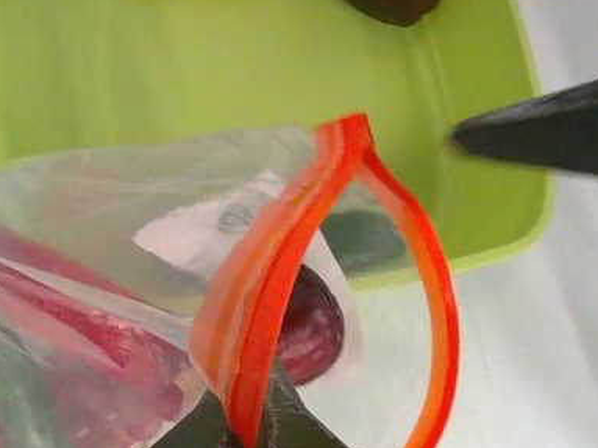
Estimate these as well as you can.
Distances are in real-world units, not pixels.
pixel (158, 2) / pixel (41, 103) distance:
0.104 m
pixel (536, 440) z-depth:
0.496 m
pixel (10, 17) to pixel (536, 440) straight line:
0.452 m
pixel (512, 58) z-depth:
0.468 m
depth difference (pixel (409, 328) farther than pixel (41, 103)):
0.079 m
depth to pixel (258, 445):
0.093 m
